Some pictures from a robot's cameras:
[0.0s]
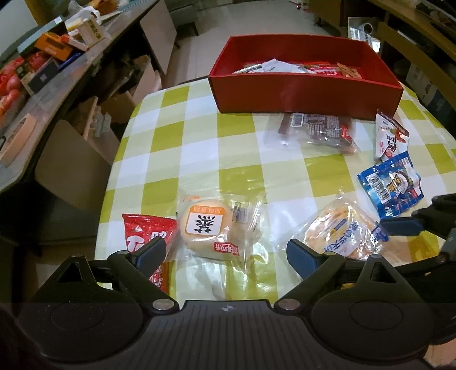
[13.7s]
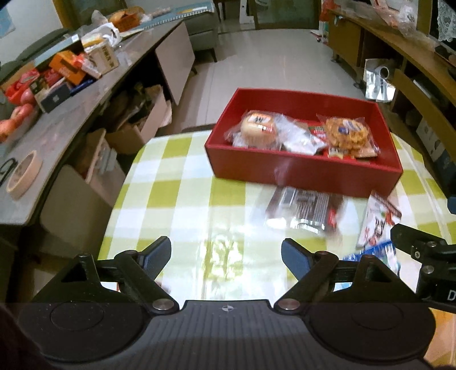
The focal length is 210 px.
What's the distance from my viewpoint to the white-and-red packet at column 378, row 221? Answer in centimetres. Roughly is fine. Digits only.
24
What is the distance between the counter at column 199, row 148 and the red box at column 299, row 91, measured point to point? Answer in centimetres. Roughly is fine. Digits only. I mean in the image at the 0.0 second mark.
16
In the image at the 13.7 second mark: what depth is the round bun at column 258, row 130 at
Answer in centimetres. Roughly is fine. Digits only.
31
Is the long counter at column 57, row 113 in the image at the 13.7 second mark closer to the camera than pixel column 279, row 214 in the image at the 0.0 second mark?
No.
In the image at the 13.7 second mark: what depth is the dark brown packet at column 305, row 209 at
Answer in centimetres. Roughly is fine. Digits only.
27
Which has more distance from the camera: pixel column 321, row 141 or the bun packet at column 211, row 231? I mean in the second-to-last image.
pixel column 321, row 141
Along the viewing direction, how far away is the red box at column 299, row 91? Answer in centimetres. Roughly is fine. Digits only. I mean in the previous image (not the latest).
26
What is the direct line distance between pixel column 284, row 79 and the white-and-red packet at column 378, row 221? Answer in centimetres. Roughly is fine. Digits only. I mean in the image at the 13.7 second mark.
102
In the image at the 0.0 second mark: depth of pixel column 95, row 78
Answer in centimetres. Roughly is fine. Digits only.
49
